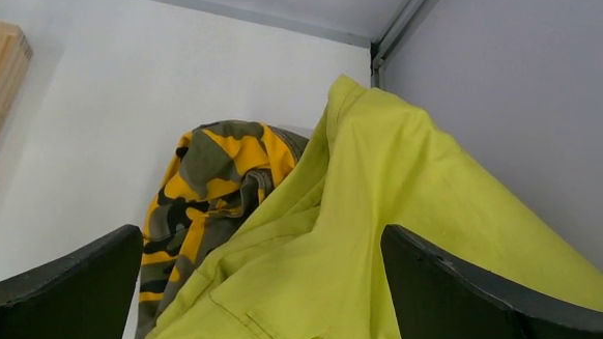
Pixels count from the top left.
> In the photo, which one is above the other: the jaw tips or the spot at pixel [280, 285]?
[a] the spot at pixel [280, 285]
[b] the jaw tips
[b]
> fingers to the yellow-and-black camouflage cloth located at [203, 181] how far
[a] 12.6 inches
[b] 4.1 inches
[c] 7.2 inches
[c]
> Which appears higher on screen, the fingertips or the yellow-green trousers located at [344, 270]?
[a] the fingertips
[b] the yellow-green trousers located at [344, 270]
[a]
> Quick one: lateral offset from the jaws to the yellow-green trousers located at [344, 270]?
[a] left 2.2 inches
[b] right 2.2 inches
[b]
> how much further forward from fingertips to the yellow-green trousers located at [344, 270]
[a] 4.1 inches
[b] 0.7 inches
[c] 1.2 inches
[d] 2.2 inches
[d]
